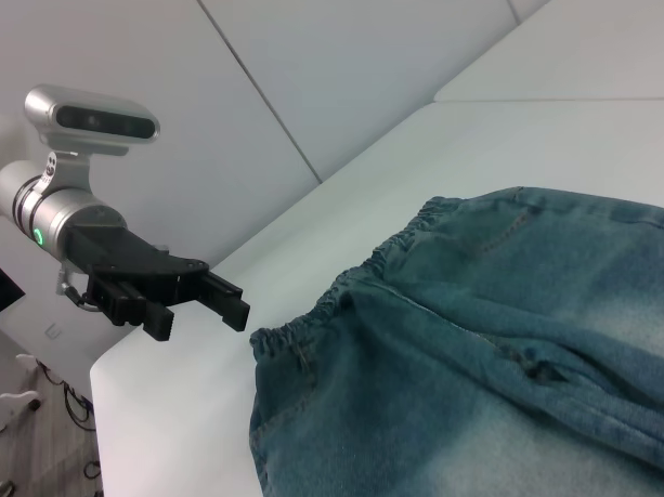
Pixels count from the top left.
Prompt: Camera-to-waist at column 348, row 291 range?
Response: In this image, the depth of the waist at column 348, row 291 is roughly 527mm.

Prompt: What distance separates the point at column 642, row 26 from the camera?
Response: Seen from the camera, the point at column 642, row 26 lies at a depth of 728mm.

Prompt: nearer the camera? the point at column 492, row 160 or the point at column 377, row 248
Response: Checking the point at column 492, row 160 against the point at column 377, row 248, the one with less depth is the point at column 377, row 248.

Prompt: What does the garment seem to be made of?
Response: Blue denim fabric.

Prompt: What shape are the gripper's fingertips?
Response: They are small and blocky, roughly rectangular.

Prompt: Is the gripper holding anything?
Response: No, the gripper is empty.

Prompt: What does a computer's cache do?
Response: It keeps often-used data close at hand so it can be reached faster.

